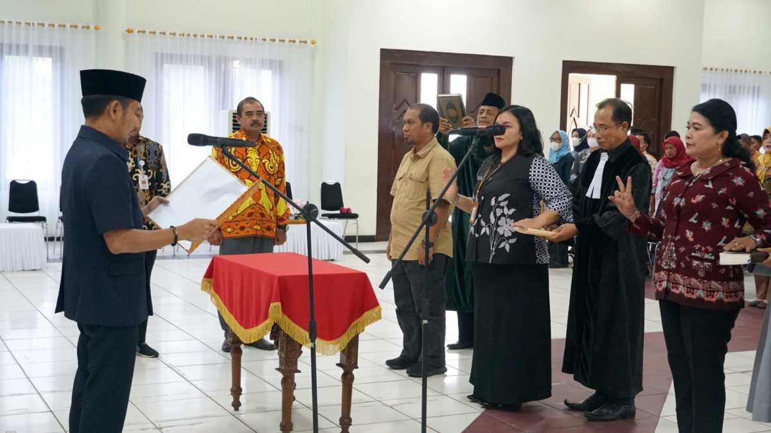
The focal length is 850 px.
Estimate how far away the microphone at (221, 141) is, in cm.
317.2
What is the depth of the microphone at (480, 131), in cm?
335.5
